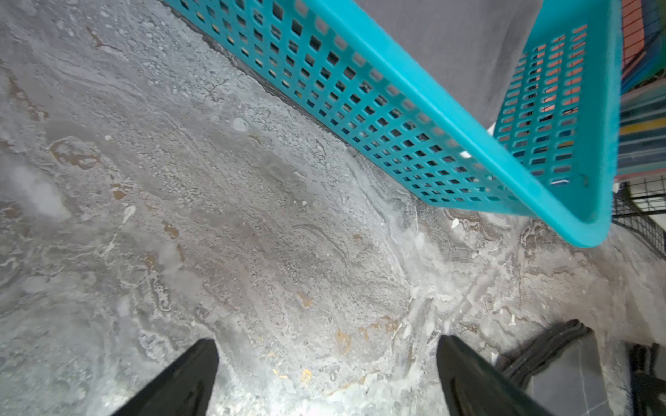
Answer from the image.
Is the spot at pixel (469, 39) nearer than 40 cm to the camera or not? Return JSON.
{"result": true}
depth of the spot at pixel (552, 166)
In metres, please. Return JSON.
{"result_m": 0.163}
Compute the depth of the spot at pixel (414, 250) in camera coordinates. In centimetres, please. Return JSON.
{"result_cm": 20.8}
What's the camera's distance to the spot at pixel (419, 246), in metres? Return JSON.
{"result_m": 0.211}
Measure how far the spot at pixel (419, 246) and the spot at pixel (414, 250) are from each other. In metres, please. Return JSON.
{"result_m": 0.007}
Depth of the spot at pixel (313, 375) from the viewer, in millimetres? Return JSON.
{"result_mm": 162}
